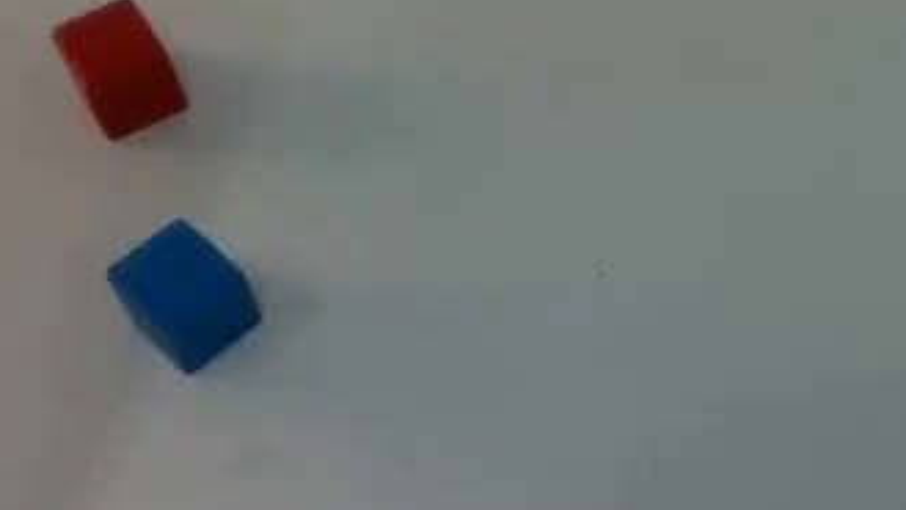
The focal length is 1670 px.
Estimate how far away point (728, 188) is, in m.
0.539
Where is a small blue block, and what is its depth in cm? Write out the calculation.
Location: (180, 288)
Opposite edges: (144, 240), (224, 345)
Apparent size = √((224 - 144)² + (345 - 240)²) = 132 px
True size ≈ 3.9 cm
Distance from the camera = focal length · true size / apparent size = 1670 · 3.9 / 132 = 49.3 cm
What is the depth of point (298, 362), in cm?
50.2
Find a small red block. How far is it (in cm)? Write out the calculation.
Location: (114, 53)
Opposite edges: (94, 13), (149, 124)
Apparent size = √((149 - 94)² + (124 - 13)²) = 124 px
True size ≈ 3.9 cm
Distance from the camera = focal length · true size / apparent size = 1670 · 3.9 / 124 = 52.5 cm
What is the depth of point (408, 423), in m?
0.489
